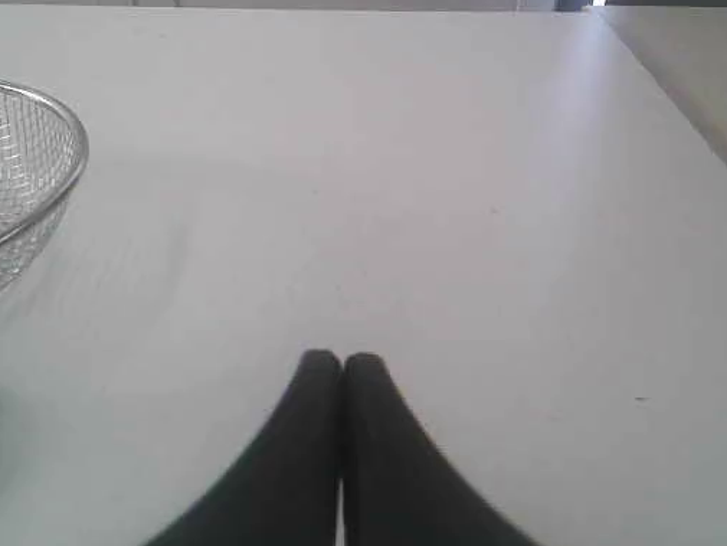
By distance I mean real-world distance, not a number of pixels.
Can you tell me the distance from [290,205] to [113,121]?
0.16 metres

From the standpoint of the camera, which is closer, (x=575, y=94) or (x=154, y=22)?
(x=575, y=94)

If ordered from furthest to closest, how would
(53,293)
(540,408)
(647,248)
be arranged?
1. (647,248)
2. (53,293)
3. (540,408)

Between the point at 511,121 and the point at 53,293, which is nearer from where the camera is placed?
the point at 53,293

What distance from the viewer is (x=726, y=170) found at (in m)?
0.46

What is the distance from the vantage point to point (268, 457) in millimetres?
86

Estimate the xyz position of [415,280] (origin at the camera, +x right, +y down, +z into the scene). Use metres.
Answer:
(0.027, 0.004, 0.372)

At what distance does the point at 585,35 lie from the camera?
63.0 centimetres

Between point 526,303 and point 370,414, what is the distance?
0.908 feet

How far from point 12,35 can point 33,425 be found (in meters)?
0.44

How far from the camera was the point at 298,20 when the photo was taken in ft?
2.11

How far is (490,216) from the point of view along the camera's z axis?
0.42 m

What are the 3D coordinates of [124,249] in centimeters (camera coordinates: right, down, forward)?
(-13.0, -1.3, 38.4)

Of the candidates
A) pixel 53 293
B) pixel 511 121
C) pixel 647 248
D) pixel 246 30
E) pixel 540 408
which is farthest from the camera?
pixel 246 30

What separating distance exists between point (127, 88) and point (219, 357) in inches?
11.59

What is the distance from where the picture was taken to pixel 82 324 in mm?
342

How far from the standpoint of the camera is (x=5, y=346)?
330 mm

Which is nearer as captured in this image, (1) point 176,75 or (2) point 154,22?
(1) point 176,75

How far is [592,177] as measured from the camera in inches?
17.73

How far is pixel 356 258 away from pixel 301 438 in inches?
11.64

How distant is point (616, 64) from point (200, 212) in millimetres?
374

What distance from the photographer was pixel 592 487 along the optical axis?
28.3cm

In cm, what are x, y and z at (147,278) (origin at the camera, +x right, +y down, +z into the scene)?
(-11.2, 0.3, 36.8)
